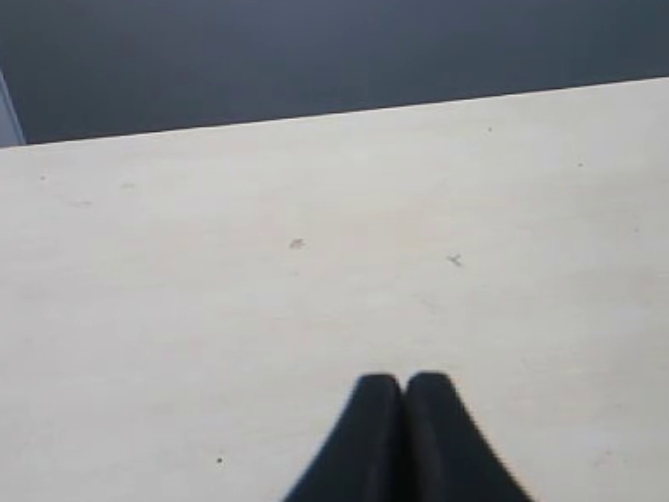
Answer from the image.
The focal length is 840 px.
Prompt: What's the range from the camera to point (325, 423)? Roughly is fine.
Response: I'd estimate 398 millimetres.

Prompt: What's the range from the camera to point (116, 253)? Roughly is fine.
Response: I'd estimate 552 millimetres.

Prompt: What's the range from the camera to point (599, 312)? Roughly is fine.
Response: I'd estimate 447 millimetres.

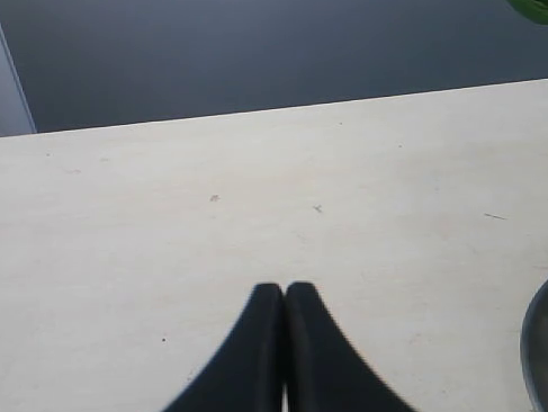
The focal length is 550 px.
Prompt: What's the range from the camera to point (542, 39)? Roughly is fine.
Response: I'd estimate 993 millimetres.

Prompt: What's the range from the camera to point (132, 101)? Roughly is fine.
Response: I'd estimate 1021 millimetres.

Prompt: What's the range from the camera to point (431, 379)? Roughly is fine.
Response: I'd estimate 342 millimetres.

